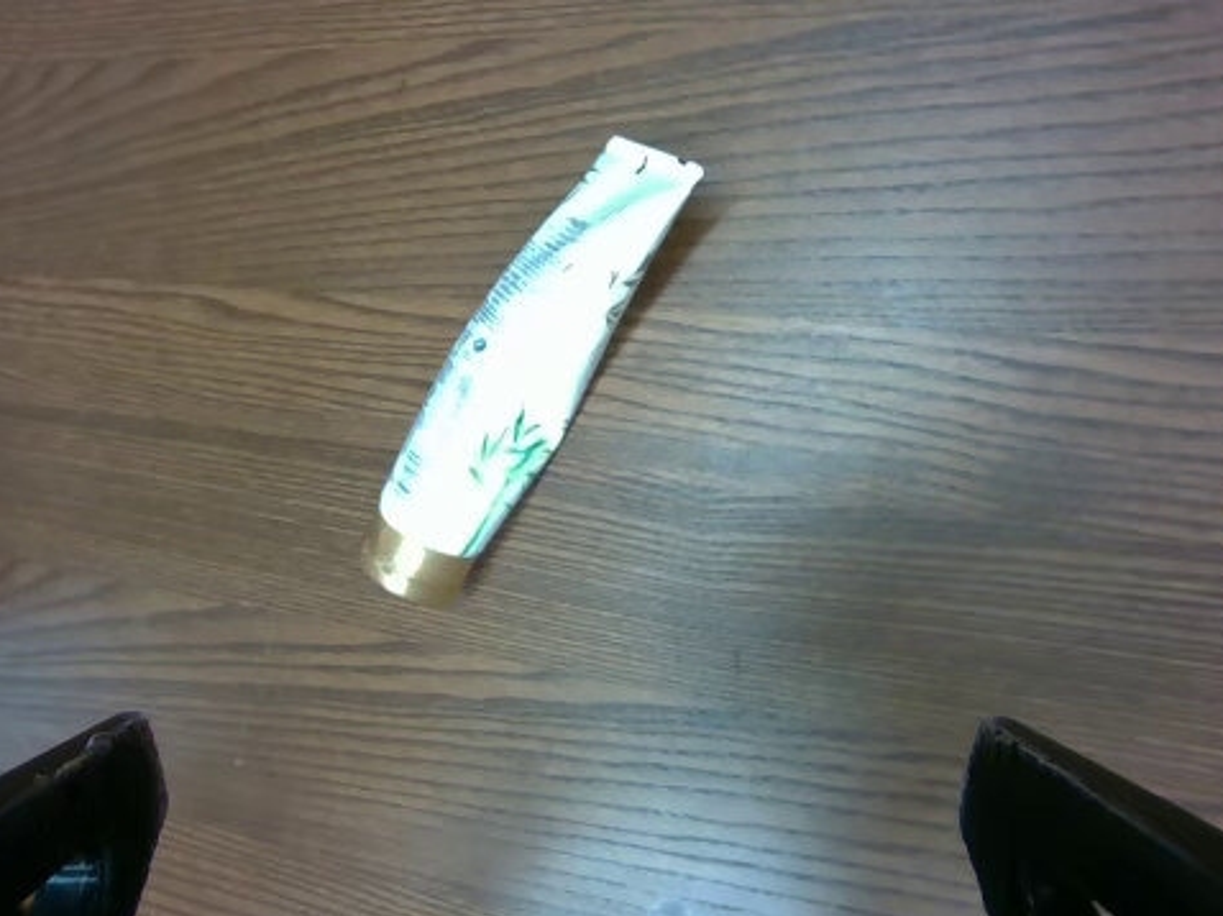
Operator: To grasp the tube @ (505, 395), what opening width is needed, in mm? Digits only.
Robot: 55
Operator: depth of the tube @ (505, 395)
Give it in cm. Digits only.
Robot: 33.6
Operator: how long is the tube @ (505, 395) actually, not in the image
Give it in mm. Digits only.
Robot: 209
